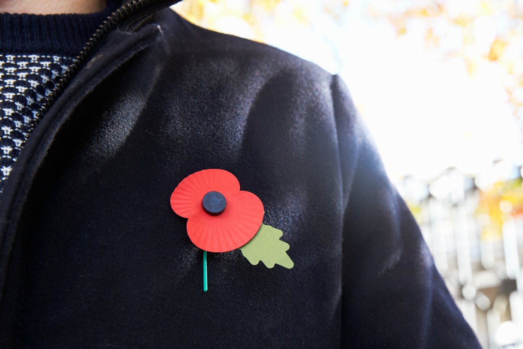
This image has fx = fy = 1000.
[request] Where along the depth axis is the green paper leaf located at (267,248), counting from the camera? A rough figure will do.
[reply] 67 cm
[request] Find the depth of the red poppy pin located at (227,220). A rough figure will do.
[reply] 67 cm
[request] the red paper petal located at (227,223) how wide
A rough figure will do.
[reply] 5 cm
